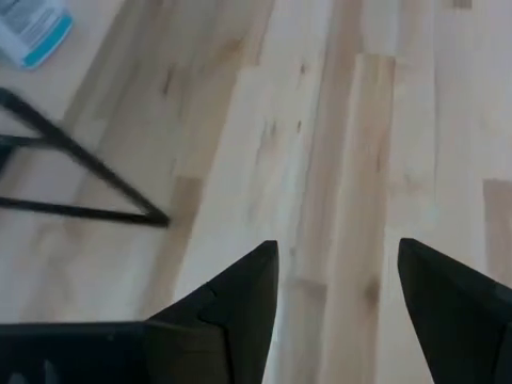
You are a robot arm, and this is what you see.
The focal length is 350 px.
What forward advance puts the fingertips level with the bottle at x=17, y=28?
About 12.0 centimeters
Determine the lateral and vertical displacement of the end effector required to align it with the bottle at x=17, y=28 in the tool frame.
Left: 17.6 centimeters and up: 7.9 centimeters
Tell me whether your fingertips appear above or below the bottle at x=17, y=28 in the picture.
Below
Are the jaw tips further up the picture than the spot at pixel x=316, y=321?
Yes
